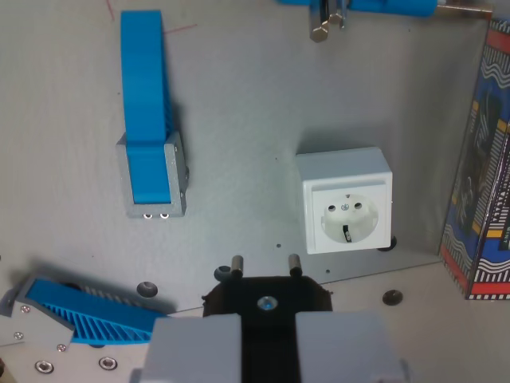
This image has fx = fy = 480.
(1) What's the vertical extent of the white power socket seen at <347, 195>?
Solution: 5 cm
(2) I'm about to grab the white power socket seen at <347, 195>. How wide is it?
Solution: 6 cm
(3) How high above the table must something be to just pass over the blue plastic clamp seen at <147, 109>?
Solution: 4 cm
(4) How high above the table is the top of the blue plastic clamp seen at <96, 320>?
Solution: 3 cm
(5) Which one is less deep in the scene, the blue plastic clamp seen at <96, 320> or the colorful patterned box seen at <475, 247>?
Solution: the colorful patterned box
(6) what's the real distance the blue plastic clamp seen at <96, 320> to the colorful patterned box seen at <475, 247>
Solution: 30 cm
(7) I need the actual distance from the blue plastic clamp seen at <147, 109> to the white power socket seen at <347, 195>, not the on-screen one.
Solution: 15 cm
